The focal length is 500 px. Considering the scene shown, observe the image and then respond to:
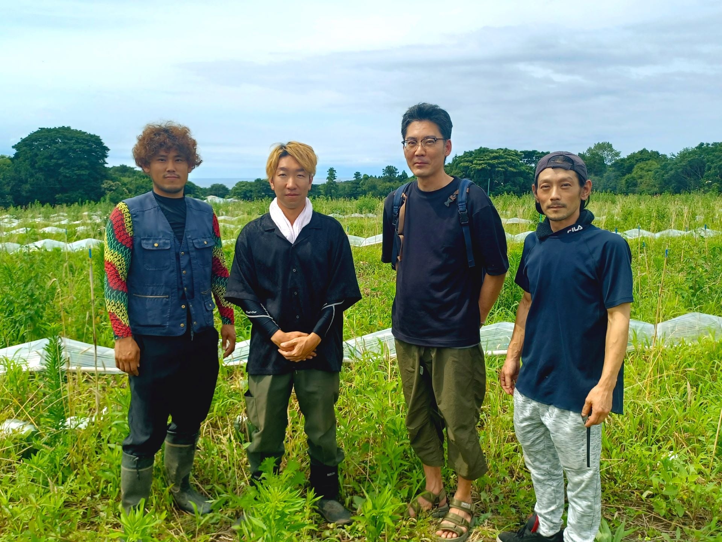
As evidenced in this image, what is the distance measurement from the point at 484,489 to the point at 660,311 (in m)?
3.01

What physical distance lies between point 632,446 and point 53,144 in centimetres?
3994

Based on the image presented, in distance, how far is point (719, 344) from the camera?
13.0 ft

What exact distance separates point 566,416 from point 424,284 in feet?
2.66

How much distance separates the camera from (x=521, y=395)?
216cm

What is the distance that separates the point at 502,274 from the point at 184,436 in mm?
1744

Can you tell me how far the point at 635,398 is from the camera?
11.0 feet

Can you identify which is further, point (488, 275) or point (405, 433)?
point (405, 433)

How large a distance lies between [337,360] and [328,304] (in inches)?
10.8

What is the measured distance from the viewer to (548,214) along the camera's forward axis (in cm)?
203

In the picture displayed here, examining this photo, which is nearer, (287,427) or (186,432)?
(186,432)

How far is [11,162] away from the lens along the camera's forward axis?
3291 centimetres

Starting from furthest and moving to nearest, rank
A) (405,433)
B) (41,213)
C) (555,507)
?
(41,213) → (405,433) → (555,507)

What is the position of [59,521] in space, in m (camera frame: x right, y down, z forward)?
(-1.36, 1.13, 2.28)

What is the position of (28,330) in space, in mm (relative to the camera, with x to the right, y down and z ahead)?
(-2680, 477, 4059)

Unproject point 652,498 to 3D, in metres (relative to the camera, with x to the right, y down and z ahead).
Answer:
(1.52, 1.19, 2.63)

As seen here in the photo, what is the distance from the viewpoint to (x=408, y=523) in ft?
8.09

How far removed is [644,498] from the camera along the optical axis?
265 centimetres

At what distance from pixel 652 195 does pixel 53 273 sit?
59.4 feet

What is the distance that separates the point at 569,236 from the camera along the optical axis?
6.63ft

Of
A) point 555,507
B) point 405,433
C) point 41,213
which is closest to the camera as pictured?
point 555,507

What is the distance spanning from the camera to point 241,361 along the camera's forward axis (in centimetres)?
370
